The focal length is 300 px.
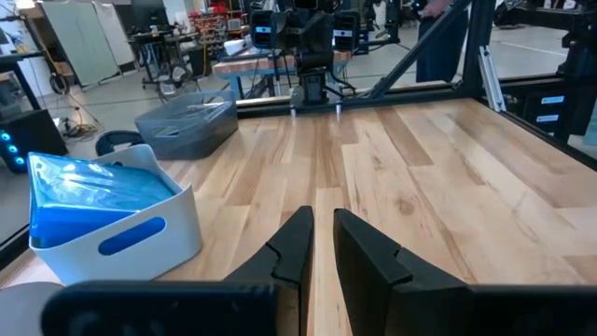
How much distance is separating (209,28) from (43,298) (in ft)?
14.219

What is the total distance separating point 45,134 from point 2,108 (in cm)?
58.5

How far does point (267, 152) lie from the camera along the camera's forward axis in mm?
571

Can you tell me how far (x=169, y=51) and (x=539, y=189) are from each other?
4.442m

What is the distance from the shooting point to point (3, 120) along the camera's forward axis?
2.636 m

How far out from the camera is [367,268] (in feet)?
0.233

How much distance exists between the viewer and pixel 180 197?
0.303 meters

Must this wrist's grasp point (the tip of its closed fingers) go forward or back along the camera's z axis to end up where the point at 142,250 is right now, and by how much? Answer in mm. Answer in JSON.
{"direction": "forward", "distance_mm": 185}

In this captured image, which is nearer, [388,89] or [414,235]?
[414,235]

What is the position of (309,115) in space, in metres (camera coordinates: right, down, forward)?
(0.020, -0.135, 0.739)

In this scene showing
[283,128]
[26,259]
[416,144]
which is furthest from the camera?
[283,128]

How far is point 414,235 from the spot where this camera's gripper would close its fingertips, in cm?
25.0

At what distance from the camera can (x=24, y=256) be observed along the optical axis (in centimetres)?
38.0

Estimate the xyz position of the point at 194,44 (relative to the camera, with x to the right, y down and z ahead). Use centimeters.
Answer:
(-139.7, -165.7, 394.0)

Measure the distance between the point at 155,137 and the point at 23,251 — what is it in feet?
0.840

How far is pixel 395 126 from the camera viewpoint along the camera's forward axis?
2.011ft

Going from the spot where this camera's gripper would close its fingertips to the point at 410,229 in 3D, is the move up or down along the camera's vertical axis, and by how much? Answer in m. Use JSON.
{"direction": "down", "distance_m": 0.046}

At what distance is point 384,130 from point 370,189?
0.734ft

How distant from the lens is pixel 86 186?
0.308 m

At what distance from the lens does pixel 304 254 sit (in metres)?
0.070

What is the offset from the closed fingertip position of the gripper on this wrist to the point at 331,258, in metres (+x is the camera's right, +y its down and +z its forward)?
(0.022, 0.071, 0.202)

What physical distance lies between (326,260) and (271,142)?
13.93 inches

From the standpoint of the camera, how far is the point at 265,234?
14.05 inches

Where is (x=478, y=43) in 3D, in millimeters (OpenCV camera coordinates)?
(397, -284, 667)

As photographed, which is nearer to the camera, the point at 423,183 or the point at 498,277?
the point at 498,277

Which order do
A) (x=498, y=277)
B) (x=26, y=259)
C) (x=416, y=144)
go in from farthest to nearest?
1. (x=416, y=144)
2. (x=26, y=259)
3. (x=498, y=277)

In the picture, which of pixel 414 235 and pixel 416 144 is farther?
pixel 416 144
